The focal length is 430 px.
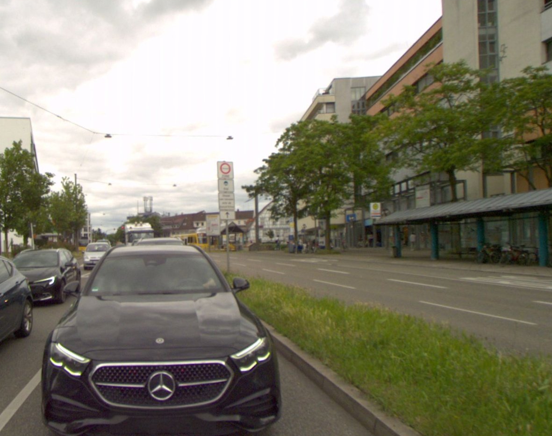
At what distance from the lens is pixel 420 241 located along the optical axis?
43.6 m

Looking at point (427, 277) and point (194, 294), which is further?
point (427, 277)

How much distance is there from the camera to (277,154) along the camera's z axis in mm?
47472

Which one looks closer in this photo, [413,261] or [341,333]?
[341,333]

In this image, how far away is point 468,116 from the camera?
3274 centimetres

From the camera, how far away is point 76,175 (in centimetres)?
5361

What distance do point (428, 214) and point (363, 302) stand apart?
18429mm

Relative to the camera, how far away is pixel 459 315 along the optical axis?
10871mm

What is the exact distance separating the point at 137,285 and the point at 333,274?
1600 centimetres

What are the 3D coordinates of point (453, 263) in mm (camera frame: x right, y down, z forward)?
(9296, 2685, 27922)

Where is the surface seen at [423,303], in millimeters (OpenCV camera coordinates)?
(3555, 2280, 12616)

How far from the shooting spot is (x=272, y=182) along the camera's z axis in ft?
155

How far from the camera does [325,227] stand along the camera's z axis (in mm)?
50336

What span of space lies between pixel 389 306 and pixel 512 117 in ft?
58.1

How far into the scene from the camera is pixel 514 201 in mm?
24826

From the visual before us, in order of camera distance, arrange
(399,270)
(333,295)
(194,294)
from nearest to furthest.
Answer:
(194,294)
(333,295)
(399,270)

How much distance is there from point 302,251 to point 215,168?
32.9 meters

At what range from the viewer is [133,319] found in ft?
12.1

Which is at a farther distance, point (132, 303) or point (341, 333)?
point (341, 333)

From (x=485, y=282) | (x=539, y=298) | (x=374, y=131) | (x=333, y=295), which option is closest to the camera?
(x=333, y=295)

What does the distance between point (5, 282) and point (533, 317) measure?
35.9 feet

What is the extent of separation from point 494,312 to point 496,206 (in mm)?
14882

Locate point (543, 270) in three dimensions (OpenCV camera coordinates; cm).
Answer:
(1128, 248, 2335)
